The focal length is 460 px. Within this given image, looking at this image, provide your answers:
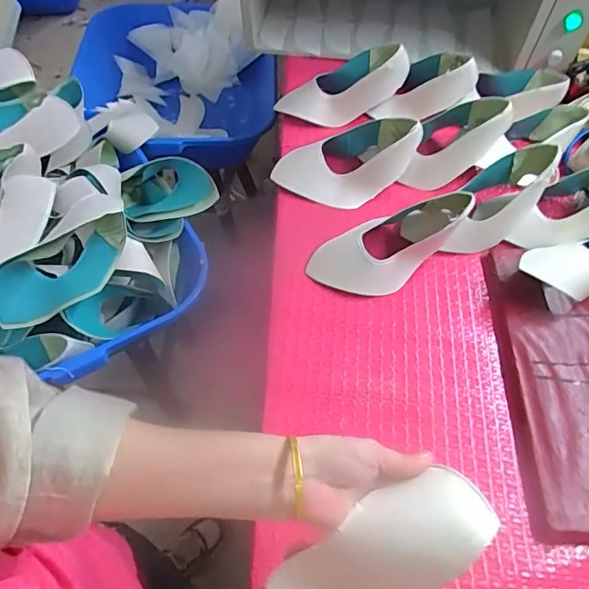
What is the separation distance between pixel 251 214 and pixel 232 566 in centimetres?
123.3

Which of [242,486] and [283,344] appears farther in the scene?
[283,344]

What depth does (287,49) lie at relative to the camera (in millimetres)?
1025

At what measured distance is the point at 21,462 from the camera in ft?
0.88

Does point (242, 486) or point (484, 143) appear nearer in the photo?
point (242, 486)

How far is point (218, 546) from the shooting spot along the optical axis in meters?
1.18

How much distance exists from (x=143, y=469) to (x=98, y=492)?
0.03 metres

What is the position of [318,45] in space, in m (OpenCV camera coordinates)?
(0.054, -0.555, 1.031)

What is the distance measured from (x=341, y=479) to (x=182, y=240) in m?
0.65

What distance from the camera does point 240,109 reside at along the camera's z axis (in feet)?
4.60

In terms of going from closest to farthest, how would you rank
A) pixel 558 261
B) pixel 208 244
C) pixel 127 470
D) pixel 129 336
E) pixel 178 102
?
pixel 127 470 < pixel 558 261 < pixel 129 336 < pixel 178 102 < pixel 208 244

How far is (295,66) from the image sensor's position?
1.07m

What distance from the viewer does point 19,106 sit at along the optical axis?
84.5 centimetres

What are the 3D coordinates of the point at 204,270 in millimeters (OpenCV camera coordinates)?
(-160, -43, 828)

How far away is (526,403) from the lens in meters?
0.59

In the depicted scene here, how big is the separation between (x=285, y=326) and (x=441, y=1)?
96.4 centimetres

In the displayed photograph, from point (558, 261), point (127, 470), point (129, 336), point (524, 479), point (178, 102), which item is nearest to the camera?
point (127, 470)

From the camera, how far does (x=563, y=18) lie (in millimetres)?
876

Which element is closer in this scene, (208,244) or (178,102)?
(178,102)

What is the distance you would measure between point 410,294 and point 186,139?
0.68m

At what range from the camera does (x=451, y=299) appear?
0.70 meters

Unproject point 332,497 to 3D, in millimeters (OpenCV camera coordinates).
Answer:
(25, 132, 302)

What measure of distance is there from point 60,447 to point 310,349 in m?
0.39
